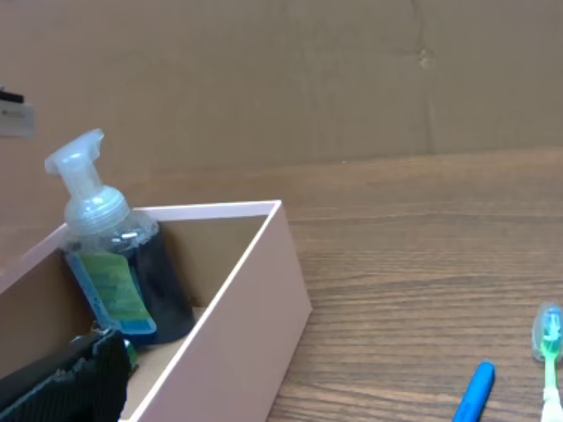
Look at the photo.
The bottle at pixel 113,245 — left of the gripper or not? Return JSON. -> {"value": true}
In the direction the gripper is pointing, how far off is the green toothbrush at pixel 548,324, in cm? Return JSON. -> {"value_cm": 17.5}
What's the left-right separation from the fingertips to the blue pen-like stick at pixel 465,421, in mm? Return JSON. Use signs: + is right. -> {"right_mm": 64}
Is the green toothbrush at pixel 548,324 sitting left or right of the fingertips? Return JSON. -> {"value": "right"}
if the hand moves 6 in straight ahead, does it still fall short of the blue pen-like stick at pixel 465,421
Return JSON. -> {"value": false}
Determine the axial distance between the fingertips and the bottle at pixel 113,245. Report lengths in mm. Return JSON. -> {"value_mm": 228}
